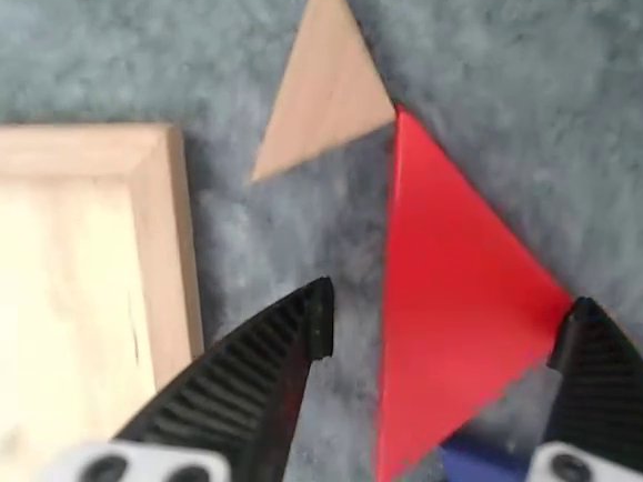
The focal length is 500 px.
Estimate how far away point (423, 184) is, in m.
0.11
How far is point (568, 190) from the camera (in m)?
0.12
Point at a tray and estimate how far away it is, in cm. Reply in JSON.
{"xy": [168, 227], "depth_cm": 11.3}
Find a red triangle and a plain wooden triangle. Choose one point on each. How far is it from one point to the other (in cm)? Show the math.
Red triangle: pixel (449, 292), depth ≈ 11.8 cm
Plain wooden triangle: pixel (324, 88), depth ≈ 10.8 cm
Offset across the image ≈ 5.4 cm
Depth offset = 11.8 − 10.8 = 1.0 cm
Total distance = √(offset across the image² + depth offset²) = √(5.4² + 1.0²) = 5.5 cm
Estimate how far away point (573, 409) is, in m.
0.08
